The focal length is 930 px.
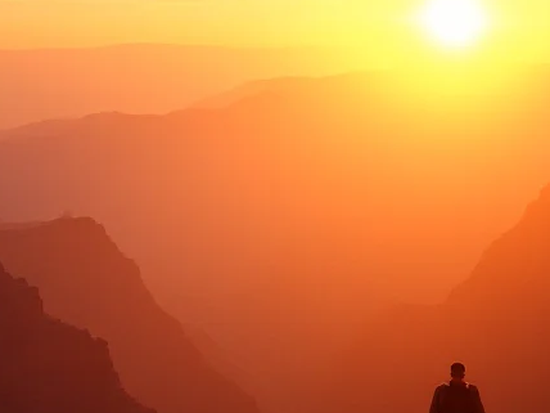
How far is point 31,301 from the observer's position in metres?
65.0

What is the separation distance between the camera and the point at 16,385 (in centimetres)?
5976

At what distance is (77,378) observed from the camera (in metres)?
62.7

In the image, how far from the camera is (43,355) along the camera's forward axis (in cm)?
6262

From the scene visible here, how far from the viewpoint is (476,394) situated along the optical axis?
14.8 meters

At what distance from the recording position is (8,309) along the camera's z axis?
207 feet

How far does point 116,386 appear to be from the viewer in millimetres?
64377

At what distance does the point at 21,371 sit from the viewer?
2392 inches

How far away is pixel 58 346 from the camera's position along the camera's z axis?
209ft
